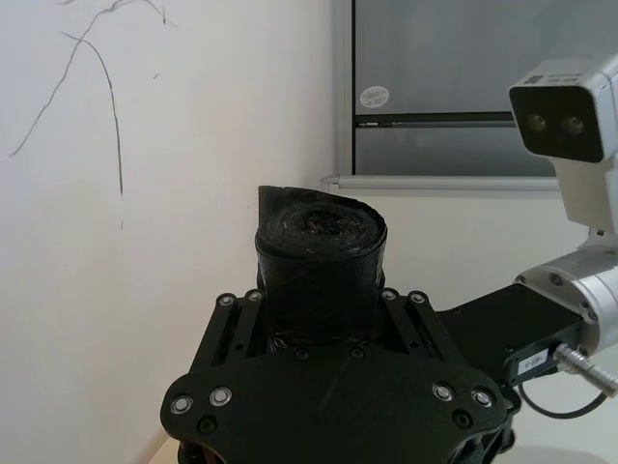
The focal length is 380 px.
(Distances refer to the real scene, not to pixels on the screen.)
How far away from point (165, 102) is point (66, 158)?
0.112m

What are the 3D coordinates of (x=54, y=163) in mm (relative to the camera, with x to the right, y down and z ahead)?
(-158, -43, 235)

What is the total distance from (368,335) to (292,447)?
64 millimetres

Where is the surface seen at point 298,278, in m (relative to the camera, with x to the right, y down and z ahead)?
(-0.003, 0.016, 0.137)

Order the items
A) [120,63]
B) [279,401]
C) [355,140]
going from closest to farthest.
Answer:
[279,401], [120,63], [355,140]

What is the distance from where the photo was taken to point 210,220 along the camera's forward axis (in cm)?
44.1

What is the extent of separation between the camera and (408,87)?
1009 millimetres

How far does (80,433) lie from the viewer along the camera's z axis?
11.42 inches

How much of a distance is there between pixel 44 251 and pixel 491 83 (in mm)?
1046

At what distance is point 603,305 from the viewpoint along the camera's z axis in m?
0.192

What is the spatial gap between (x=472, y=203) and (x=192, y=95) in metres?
0.659

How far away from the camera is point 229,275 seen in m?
0.512

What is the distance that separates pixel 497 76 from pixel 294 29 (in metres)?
0.597

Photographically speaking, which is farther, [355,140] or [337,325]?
[355,140]

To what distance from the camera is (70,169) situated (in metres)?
0.246

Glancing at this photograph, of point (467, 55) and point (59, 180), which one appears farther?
point (467, 55)

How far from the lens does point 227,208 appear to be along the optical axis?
47.4cm

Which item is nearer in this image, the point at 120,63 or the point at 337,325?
the point at 337,325

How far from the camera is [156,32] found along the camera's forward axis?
0.303 meters

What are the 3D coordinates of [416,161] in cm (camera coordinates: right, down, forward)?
(30.3, -20.0, 105.9)

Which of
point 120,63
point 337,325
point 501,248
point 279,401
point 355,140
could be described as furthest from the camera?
point 355,140

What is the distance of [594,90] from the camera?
153mm

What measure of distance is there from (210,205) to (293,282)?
0.317 m
